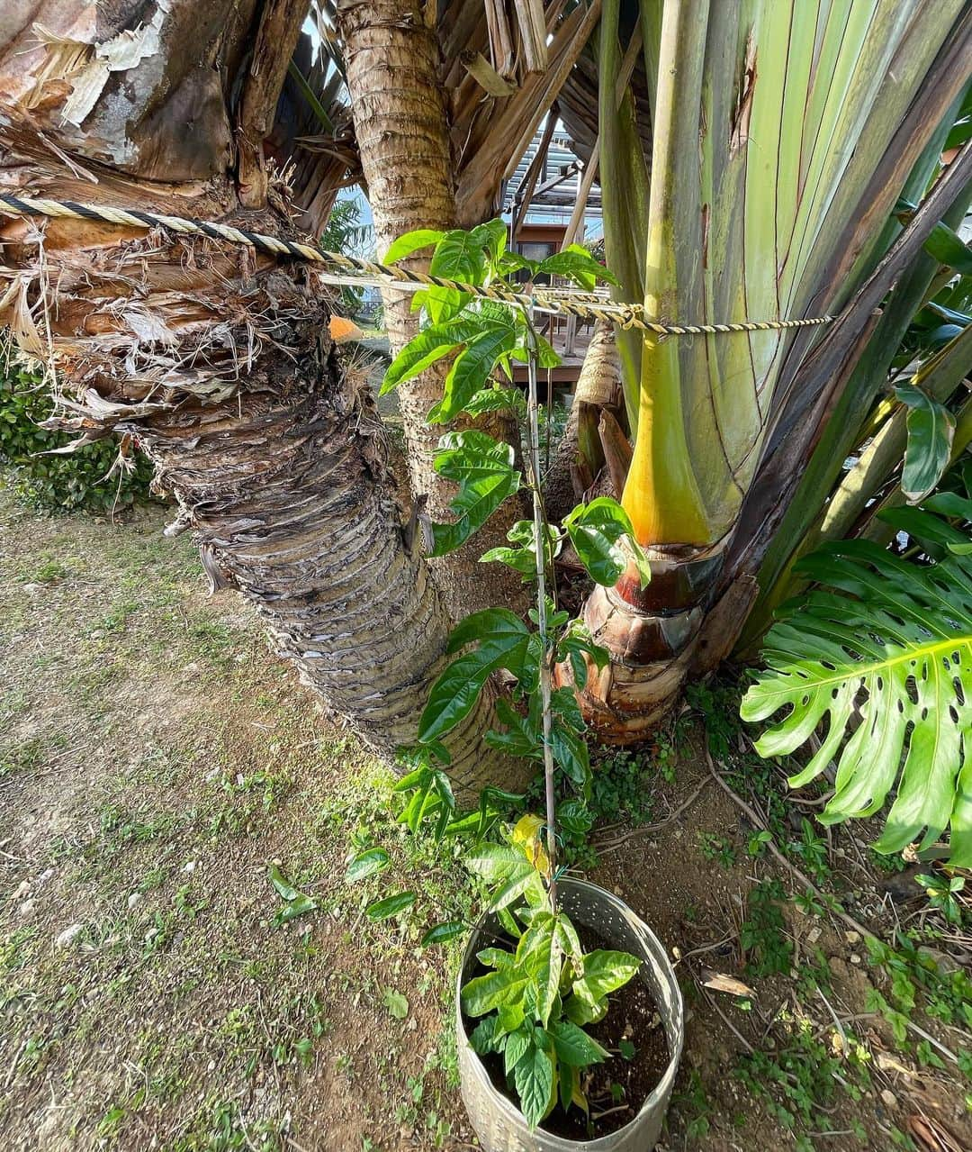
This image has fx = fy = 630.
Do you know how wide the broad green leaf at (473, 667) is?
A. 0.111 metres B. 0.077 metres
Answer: A
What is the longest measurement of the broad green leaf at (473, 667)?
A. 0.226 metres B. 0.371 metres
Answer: A
